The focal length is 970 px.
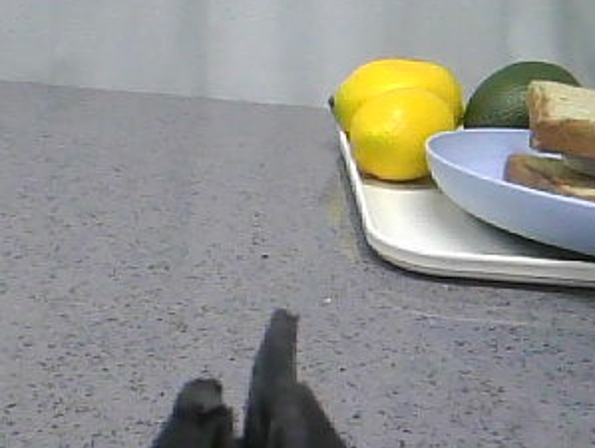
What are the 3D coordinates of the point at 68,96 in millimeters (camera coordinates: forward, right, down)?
(744, -176, -98)

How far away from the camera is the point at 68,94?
0.751 m

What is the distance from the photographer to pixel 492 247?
495 mm

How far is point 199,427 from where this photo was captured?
106mm

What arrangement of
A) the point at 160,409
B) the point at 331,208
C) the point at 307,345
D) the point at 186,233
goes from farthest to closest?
the point at 331,208 > the point at 186,233 > the point at 307,345 > the point at 160,409

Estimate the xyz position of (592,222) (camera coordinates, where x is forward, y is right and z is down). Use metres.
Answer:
(0.430, 0.127, -0.001)

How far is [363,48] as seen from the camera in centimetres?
77.9

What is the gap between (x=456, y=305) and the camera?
1.402ft

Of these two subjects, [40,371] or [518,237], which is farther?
[518,237]

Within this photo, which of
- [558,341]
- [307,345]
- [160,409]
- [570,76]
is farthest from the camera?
[570,76]

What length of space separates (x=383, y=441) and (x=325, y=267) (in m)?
0.149

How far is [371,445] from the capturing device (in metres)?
0.313

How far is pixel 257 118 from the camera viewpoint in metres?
0.734

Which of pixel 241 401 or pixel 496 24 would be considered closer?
pixel 241 401

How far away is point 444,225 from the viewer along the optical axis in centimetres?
52.7

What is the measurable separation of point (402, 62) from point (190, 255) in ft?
0.854

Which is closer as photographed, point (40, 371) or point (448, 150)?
point (40, 371)

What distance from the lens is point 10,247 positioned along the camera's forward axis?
44.3 centimetres

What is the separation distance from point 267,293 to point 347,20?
401 mm

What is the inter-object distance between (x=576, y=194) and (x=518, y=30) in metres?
0.330

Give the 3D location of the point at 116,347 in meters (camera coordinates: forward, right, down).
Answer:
(0.360, -0.067, 0.046)

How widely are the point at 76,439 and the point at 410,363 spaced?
0.436ft

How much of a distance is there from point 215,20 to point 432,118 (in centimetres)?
25.2
